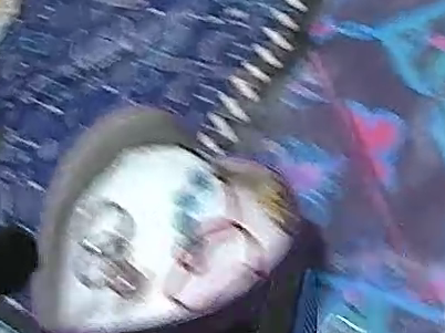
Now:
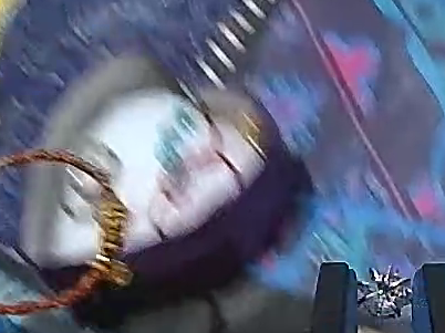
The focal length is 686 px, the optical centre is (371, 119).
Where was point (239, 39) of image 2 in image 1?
[254, 91]
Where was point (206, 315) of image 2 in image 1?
out of view
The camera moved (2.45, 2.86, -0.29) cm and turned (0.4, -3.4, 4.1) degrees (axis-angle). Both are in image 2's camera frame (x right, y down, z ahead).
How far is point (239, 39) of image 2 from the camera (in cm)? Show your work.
Same point in image 1: (254, 91)
Lens distortion: small
Corrected for the turn = (254, 91) rotated by (-0.4, 3.4, -4.1) degrees = (294, 103)
Parallax in y = 103 − 39 = 64 px
Pixels from centre = 103 − 119 = -16 px
Depth = (focal length × move down − pixels from centre × move ahead) ÷ parallax = (686 × 2.86 − (-16) × (-0.29)) ÷ 64 = (1961.96 − 4.64) ÷ 64 = 1957.32 ÷ 64 = 30.6 cm
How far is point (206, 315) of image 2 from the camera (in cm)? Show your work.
Same point in image 1: out of view, so can't triangulate
Depth ≈ 22.1 cm
